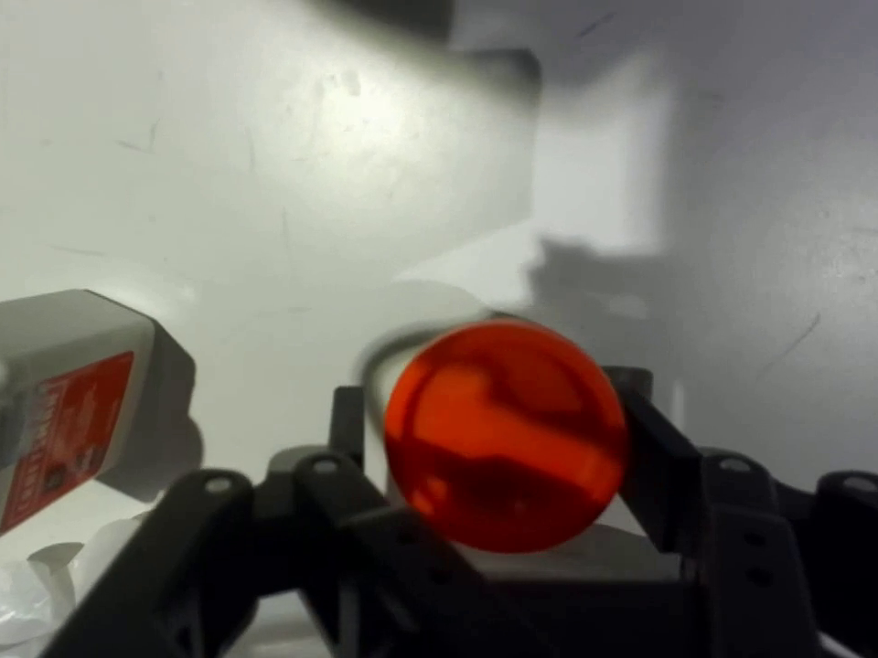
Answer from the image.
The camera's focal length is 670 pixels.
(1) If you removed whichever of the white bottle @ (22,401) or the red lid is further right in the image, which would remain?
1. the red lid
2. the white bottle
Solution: 2.
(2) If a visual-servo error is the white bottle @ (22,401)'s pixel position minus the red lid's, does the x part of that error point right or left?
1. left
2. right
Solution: 1.
